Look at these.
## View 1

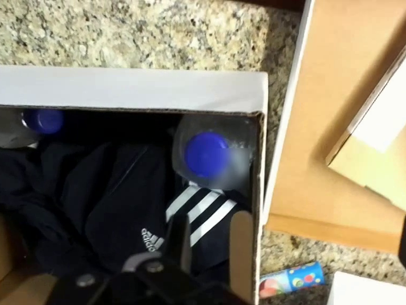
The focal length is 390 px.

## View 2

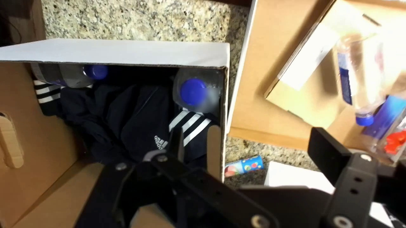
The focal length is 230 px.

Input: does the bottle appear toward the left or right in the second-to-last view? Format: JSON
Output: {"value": "left"}
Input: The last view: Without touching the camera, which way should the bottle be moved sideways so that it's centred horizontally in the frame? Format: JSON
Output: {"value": "right"}
